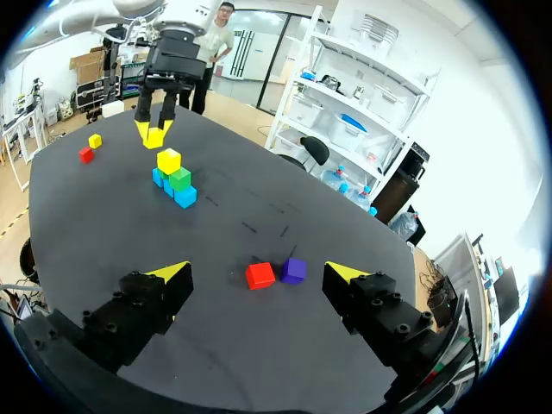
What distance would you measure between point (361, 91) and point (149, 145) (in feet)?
5.141

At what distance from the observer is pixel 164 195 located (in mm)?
317

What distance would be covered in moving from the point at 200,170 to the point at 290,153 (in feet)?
4.519

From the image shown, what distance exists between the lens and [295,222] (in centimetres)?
37.2

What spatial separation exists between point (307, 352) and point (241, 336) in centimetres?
10.0

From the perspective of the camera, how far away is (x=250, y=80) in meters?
3.144

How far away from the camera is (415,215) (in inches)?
54.14

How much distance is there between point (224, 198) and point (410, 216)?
188.0 centimetres

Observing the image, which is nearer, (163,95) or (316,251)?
(316,251)

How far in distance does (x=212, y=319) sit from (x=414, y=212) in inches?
87.37

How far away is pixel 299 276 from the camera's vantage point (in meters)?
0.251

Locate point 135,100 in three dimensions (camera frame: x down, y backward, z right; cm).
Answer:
(-185.6, -237.1, -236.6)

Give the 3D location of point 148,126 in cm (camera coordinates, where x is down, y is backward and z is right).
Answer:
(-12.4, -24.1, -19.1)

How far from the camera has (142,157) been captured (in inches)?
14.63

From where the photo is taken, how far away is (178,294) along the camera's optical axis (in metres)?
0.083

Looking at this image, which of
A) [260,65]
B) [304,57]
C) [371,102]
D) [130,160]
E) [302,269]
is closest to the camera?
[302,269]

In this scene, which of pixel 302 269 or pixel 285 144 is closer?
pixel 302 269

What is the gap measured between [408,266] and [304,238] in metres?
0.360

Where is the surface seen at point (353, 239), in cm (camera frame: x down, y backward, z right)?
(9.2, -38.9, 21.2)

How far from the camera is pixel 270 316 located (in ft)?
0.727

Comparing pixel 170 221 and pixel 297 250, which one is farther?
pixel 297 250

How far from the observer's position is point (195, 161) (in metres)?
0.419

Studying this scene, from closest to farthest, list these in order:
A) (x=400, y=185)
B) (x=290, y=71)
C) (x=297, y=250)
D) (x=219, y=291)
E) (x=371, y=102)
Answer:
1. (x=219, y=291)
2. (x=297, y=250)
3. (x=371, y=102)
4. (x=400, y=185)
5. (x=290, y=71)
